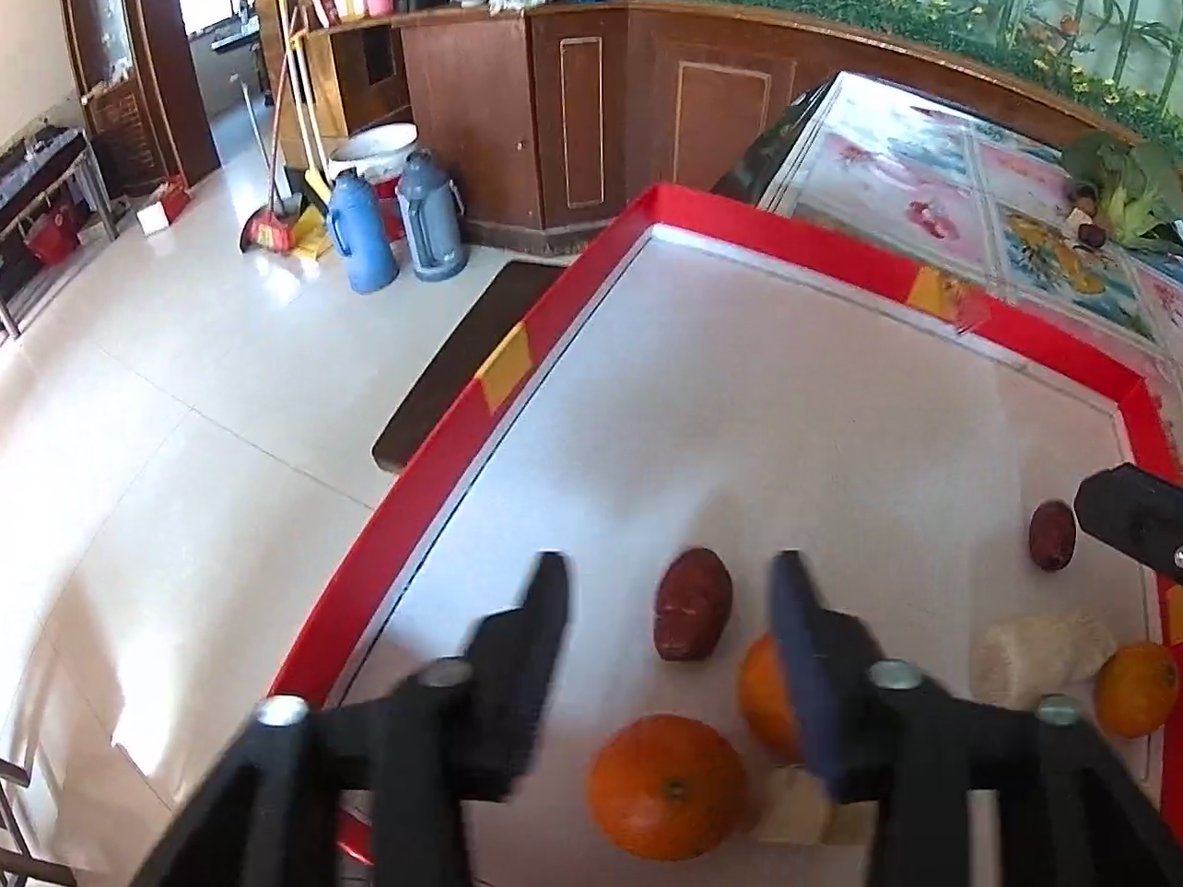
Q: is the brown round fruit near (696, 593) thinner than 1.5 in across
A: Yes.
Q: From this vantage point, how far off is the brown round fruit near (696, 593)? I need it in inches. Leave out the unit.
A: 5.2
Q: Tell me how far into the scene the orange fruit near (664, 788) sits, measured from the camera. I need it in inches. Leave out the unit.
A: 3.4
